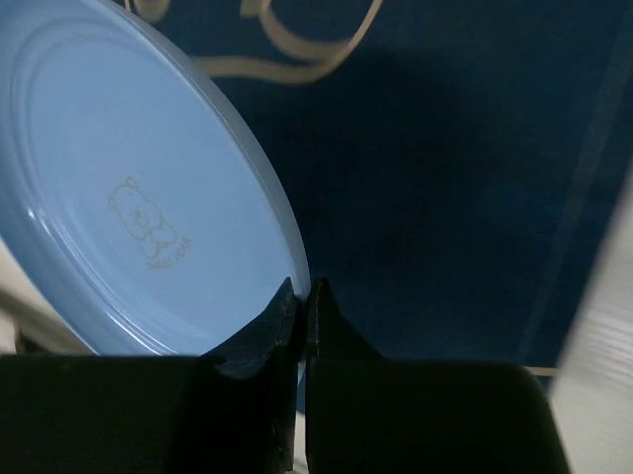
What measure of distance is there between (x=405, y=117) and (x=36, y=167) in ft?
0.641

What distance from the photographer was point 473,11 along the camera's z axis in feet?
0.591

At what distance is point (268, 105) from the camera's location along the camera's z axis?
251mm

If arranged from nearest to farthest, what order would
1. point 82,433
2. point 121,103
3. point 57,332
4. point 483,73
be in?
point 82,433, point 121,103, point 483,73, point 57,332

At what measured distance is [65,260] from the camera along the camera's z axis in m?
0.228

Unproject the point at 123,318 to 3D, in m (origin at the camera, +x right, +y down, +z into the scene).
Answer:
(-0.111, 0.047, 0.228)

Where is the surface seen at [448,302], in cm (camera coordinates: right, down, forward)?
(7.6, 3.7, 22.5)

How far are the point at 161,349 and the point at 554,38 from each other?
0.244m

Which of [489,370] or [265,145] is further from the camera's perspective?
[265,145]

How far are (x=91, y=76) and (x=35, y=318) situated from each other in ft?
1.647

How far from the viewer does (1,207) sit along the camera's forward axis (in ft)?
0.706

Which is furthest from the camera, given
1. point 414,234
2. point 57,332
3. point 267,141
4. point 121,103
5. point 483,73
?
point 57,332

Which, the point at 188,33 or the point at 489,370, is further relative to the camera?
the point at 188,33

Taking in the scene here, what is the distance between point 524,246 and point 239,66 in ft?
0.660

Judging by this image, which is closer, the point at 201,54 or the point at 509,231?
the point at 509,231

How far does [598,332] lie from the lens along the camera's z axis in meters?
0.191

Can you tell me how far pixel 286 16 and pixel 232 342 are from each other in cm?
20.8

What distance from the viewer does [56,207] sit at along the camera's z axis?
216mm

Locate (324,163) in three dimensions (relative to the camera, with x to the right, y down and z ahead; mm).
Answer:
(5, -45, 242)

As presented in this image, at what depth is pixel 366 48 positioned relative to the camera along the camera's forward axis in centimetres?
21.0

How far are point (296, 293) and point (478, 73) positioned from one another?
142mm

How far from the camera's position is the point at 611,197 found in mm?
173

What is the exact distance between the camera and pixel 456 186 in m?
0.206
